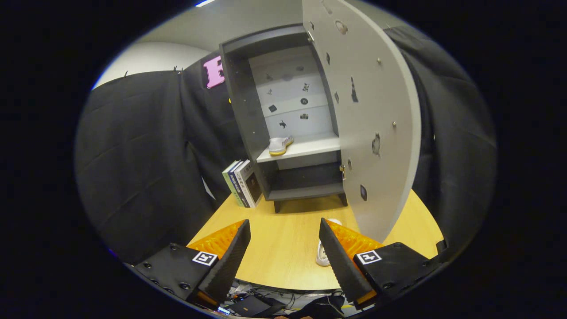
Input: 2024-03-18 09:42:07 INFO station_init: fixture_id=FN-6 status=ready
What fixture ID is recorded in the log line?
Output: The fixture ID recorded is FN-6.
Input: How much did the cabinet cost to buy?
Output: I can't tell the cabinet's price from the photo.
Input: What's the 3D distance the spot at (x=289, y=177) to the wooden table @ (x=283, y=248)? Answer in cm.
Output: 40.4 cm.
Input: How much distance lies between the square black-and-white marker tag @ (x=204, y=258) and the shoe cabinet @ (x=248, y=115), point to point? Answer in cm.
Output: 58.0 cm.
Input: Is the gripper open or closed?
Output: It is open
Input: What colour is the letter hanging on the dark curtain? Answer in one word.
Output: Pink
